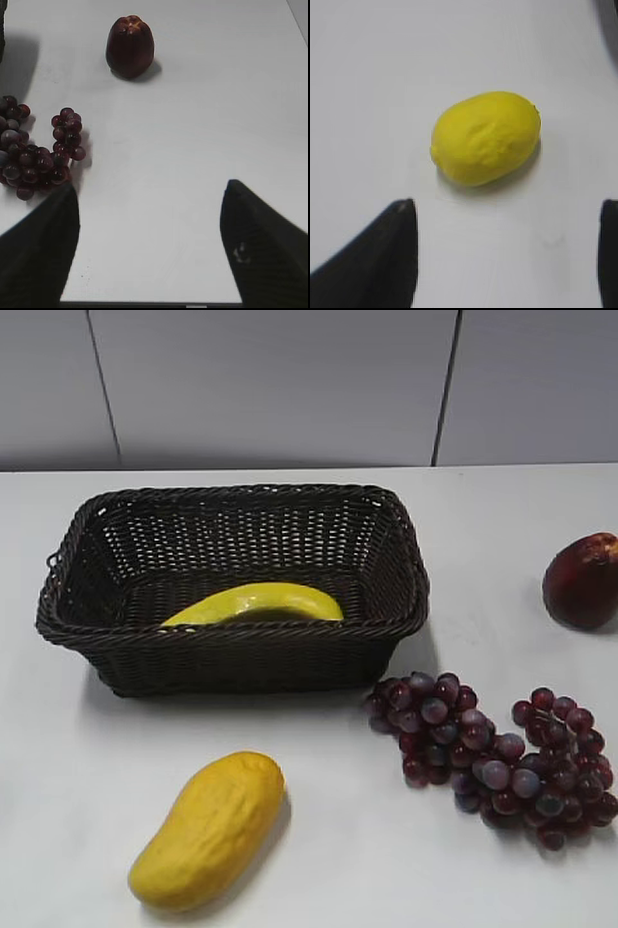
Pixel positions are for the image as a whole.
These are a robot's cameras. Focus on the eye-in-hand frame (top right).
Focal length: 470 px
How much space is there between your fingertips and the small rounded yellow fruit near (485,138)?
Around 0.204m
